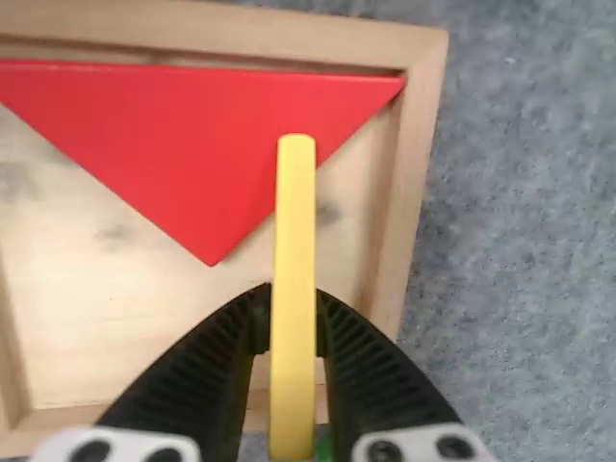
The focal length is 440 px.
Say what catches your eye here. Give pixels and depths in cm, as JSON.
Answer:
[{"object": "large red triangle", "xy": [183, 135], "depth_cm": 11.6}]

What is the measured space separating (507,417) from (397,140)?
0.516 ft

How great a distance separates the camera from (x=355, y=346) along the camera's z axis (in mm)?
103

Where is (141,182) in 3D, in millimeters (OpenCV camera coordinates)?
(-43, -12, 117)

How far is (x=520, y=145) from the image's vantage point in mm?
156

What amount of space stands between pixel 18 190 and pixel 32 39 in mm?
38

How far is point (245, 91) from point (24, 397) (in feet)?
0.385

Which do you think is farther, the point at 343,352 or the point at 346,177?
the point at 346,177

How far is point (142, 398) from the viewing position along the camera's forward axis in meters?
0.084

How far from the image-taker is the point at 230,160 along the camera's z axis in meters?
0.121

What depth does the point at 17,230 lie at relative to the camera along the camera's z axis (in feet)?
0.394

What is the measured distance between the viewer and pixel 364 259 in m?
0.153

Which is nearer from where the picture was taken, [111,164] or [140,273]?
[111,164]

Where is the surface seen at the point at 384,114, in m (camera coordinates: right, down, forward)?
(0.025, -0.034, 0.134)

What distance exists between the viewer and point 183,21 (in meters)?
0.108

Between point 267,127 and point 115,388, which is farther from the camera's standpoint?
point 115,388

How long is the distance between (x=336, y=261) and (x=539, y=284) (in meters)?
0.094

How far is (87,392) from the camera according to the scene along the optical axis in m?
0.144
